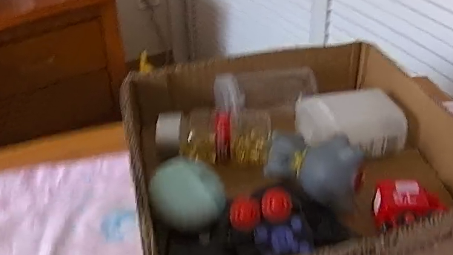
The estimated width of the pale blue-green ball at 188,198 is 5.5 centimeters.
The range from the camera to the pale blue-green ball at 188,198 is 30.5 centimeters.
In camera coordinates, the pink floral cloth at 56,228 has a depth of 35.7 centimeters.
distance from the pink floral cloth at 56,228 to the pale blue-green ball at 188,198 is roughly 12.5 centimeters
